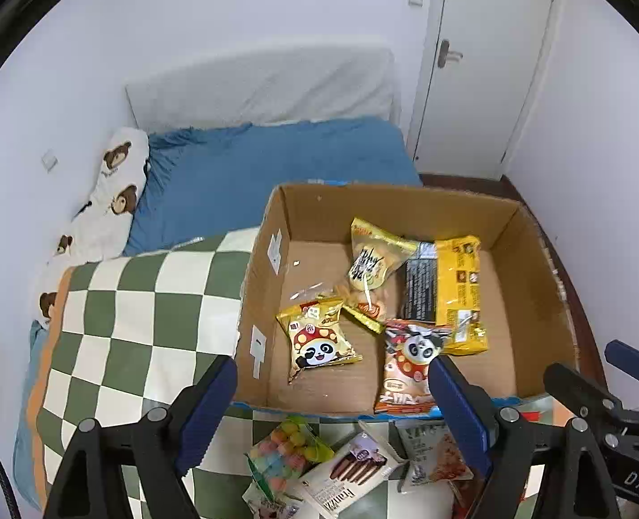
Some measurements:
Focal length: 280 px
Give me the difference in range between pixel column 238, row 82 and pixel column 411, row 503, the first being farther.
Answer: 99.3 cm
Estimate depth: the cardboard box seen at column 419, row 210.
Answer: 33.1 cm
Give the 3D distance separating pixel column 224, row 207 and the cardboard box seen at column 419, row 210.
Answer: 81.4 cm
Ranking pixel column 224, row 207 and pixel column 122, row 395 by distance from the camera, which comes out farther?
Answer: pixel column 224, row 207
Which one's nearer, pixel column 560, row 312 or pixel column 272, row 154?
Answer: pixel column 560, row 312
